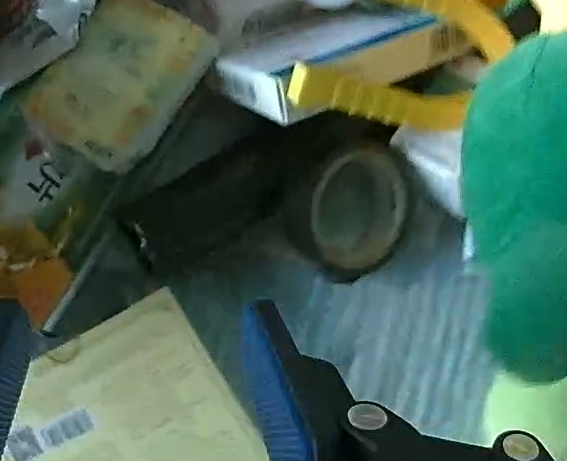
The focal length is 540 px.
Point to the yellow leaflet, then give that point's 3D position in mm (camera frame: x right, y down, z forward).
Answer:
(144,439), at (-49, 83, 193)

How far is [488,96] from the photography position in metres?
0.15

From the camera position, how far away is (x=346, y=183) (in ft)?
0.69

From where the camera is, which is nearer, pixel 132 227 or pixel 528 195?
pixel 528 195

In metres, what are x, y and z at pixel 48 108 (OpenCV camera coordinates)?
(-0.095, -0.050, 0.200)

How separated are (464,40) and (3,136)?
0.689 ft

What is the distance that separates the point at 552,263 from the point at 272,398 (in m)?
0.08

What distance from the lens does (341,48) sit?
0.629 feet

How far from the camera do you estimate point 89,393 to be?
19.6 centimetres

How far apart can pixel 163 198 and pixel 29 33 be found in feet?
0.33

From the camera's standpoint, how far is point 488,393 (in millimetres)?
222

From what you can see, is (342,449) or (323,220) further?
(323,220)

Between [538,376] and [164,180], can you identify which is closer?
[538,376]

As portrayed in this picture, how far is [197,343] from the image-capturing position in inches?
8.12

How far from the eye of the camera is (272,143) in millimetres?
217

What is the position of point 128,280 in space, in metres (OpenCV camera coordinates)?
(-0.065, 0.022, 0.222)

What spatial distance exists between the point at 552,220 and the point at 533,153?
0.02 meters

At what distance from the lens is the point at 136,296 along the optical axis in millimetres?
220
